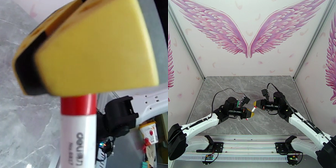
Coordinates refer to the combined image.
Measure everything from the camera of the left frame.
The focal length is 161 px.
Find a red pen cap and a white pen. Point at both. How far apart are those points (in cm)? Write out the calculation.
Red pen cap: at (78, 104), depth: about 6.1 cm
White pen: at (77, 151), depth: about 6.1 cm
Gap in the image plane: about 1.8 cm
Depth gap = 6.1 - 6.1 = 0.0 cm
Total distance = sqrt(gap in the image plane^2 + depth gap^2) = sqrt(1.8^2 + 0.0^2) = 1.8 cm
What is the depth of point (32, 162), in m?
0.288
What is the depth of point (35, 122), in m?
0.341
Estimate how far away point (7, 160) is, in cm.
25.2
